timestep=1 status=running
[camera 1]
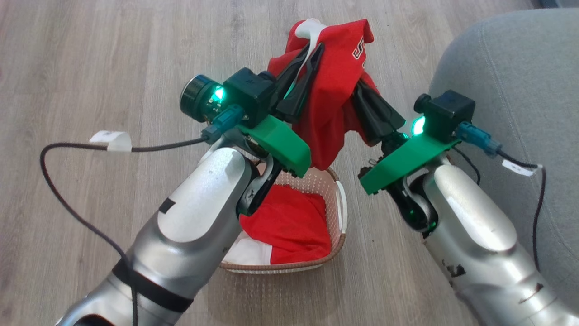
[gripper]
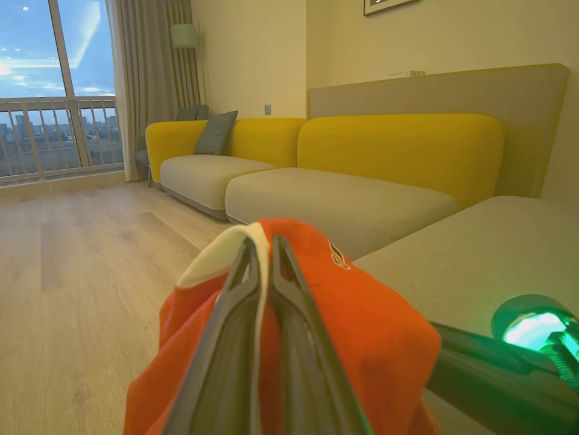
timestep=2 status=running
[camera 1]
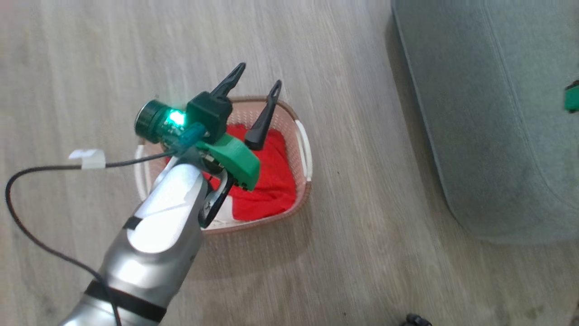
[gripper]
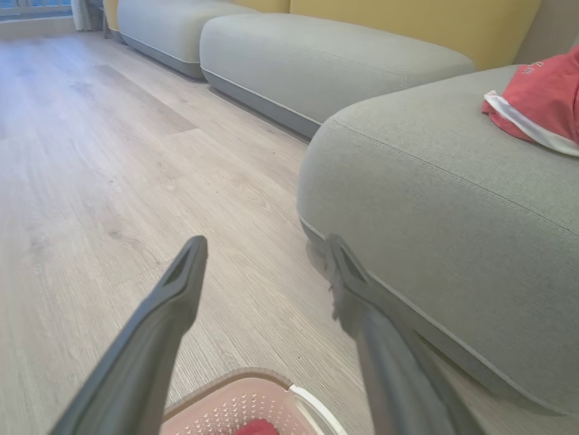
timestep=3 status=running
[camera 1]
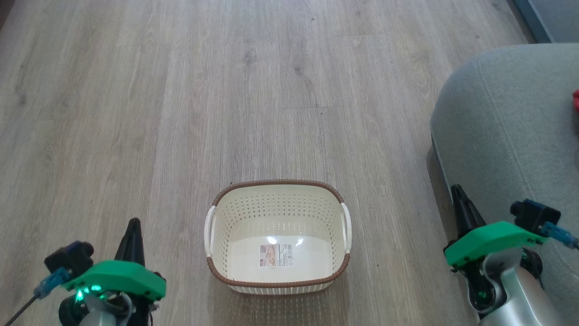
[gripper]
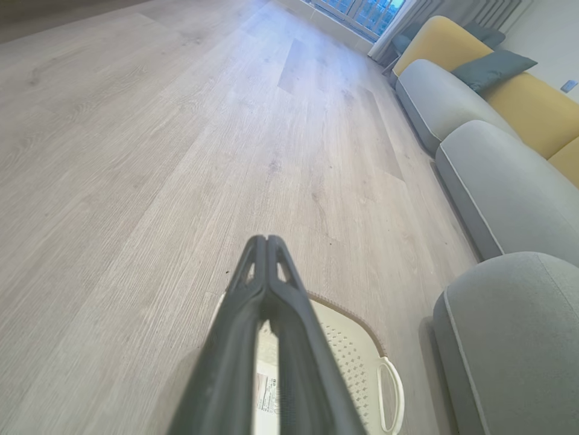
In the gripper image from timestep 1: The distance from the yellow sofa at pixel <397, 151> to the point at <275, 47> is 1.68 metres.
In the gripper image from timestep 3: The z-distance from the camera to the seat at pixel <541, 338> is 0.54 metres.
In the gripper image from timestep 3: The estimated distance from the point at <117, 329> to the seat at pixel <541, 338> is 0.75 metres.
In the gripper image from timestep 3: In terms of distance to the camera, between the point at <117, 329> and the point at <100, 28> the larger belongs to the point at <100, 28>.
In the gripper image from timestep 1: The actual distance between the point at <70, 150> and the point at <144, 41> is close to 1.52 metres.
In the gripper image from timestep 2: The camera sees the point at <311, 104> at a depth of 1.08 metres.
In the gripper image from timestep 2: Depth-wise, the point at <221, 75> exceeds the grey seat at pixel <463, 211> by 1.03 metres.
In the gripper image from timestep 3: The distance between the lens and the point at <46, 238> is 0.51 metres.
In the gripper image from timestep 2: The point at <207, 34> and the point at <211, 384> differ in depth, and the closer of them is the point at <211, 384>.
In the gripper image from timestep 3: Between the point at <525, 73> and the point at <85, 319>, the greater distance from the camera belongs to the point at <525, 73>.
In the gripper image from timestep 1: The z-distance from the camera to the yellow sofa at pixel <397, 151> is 1.53 metres.
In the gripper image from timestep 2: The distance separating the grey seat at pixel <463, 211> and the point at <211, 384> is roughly 0.39 metres.
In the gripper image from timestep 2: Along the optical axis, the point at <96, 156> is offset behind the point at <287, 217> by 0.15 metres.
